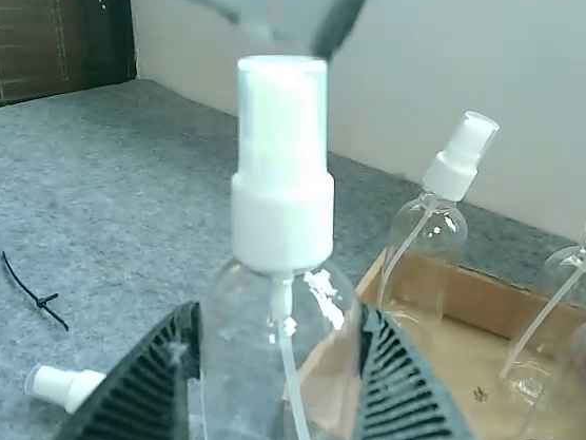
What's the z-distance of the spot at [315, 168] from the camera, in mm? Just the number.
100
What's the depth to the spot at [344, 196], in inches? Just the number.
18.2
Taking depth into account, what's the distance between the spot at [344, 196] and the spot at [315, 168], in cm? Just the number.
36.5
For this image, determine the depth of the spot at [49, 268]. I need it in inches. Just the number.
13.4
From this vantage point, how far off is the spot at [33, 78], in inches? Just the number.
24.7
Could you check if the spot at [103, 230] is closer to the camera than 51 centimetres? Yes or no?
yes
